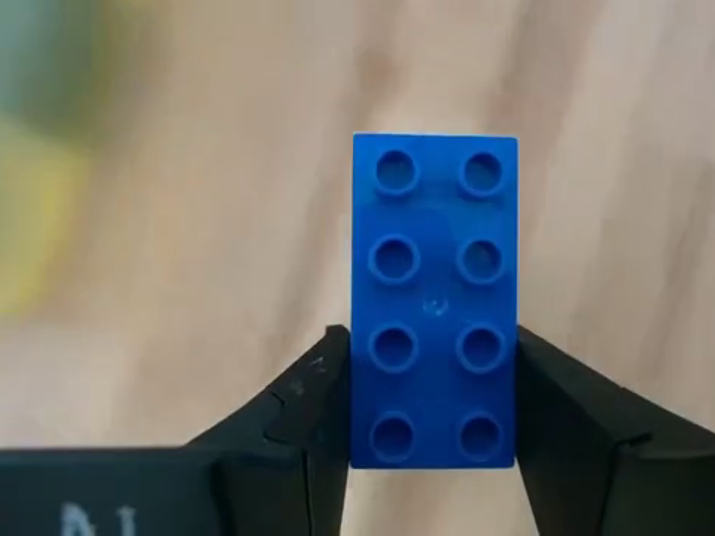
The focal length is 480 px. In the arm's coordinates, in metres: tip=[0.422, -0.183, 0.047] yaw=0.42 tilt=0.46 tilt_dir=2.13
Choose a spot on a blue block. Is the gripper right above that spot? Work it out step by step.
Blue block: pixel (432, 298)
Where the gripper would land: (425, 355)
Gap right in the image: about 0.002 m
Gap up in the image: about 0.011 m
Image right, in the arm's axes = (cos(yaw), sin(yaw)) = (cos(0.42), sin(0.42)) = (0.913, 0.408)
Image up, in the arm's axes = (-sin(yaw), cos(yaw)) = (-0.408, 0.913)
Move = gap right * image right + gap up * image up = 0.002 * (0.913, 0.408) + 0.011 * (-0.408, 0.913) = (-0.003, 0.011) m
New position = tip + move = (0.422, -0.183) + (-0.003, 0.011) = (0.419, -0.172) m
Length of the move = sqrt((-0.003)^2 + 0.011^2) = 0.011 m
Lined up (within 0.02 m)? 0.011 < 0.02, so yes
